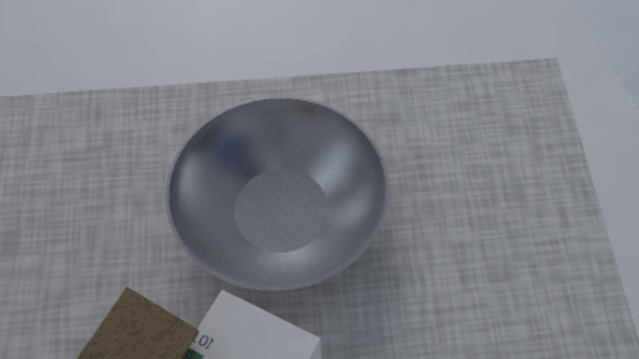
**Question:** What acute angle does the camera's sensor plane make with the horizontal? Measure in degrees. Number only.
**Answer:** 29

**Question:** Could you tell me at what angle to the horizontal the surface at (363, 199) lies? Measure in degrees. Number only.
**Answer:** 39

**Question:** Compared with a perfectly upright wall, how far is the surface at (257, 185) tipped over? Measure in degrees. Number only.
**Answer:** 89

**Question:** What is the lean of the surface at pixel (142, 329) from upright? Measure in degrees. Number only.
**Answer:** 69

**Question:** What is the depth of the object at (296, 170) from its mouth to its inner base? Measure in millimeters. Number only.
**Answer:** 30

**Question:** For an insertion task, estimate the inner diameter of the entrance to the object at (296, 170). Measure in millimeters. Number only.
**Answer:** 129

